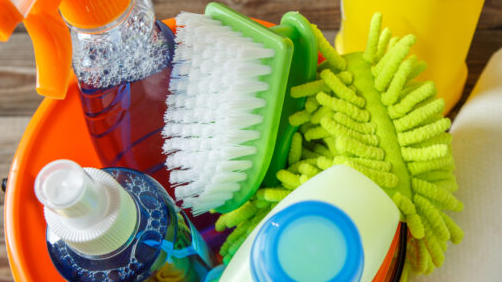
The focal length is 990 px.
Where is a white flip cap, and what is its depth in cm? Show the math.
Location: (85, 207)
Endpoints: (40, 170), (127, 241)
Size in the image = √((127 - 40)² + (241 - 170)²) = 112 px
True size ≈ 5.1 cm
Distance = focal length × true size / size in the image = 990 × 5.1 / 112 = 45.1 cm
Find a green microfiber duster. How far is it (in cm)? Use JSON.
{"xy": [371, 143], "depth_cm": 52.7}
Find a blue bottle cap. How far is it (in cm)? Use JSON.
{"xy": [307, 259], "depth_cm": 44.8}
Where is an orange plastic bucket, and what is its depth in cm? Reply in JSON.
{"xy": [46, 280], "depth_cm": 56.2}
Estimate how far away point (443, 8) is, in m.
0.576
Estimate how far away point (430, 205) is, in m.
0.530
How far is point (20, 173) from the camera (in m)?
0.572
